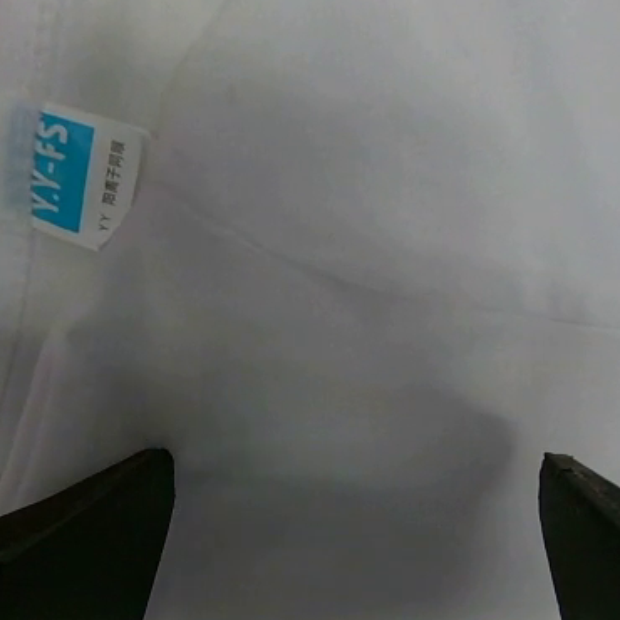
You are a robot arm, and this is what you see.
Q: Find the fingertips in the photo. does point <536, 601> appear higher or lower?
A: lower
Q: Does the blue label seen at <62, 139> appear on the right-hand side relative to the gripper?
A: no
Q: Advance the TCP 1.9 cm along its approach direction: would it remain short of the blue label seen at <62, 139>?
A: yes
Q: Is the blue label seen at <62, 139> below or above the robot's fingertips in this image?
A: above
